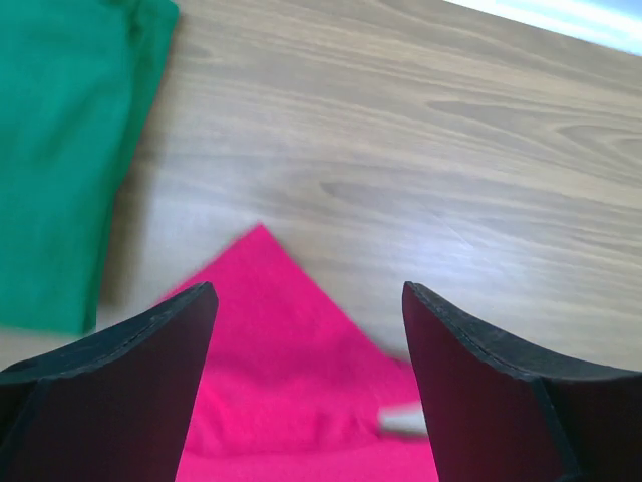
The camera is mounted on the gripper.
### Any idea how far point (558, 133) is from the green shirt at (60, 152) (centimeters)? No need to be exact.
Roughly 32 centimeters.

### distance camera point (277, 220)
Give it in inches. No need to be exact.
Roughly 10 inches.

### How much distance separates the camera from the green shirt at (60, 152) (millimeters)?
Roughly 202 millimeters.

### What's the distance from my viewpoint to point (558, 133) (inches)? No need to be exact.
Roughly 11 inches.

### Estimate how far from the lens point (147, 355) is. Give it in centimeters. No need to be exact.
Roughly 9 centimeters.

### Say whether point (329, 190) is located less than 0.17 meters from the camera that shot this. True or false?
False.

